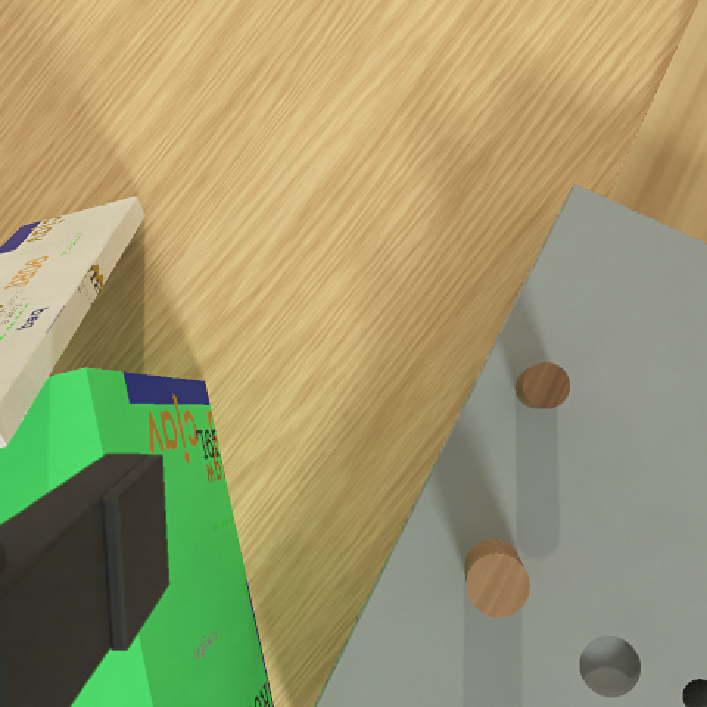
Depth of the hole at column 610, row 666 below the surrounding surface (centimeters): 0.6 cm
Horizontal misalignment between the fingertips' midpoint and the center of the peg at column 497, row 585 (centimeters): 2.7 cm
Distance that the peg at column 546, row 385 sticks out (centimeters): 2.3 cm
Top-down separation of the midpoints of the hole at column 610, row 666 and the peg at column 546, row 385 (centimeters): 7.6 cm
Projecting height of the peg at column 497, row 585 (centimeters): 2.1 cm
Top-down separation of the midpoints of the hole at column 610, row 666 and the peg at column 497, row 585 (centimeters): 3.9 cm
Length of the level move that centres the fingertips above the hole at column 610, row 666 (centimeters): 6.4 cm
